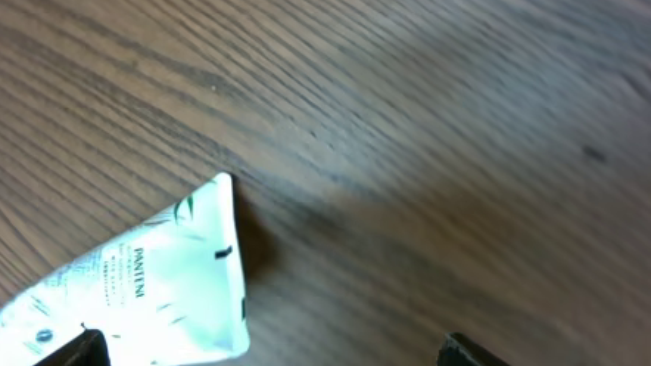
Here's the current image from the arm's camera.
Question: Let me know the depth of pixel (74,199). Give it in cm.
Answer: Close to 21.7 centimeters.

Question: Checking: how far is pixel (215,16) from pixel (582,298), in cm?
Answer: Somewhere around 17.7 centimeters.

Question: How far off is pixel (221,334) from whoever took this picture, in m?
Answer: Close to 0.169 meters.

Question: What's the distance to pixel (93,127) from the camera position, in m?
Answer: 0.210 meters.

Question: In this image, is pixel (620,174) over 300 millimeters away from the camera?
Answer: no

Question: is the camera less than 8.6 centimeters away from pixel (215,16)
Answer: no

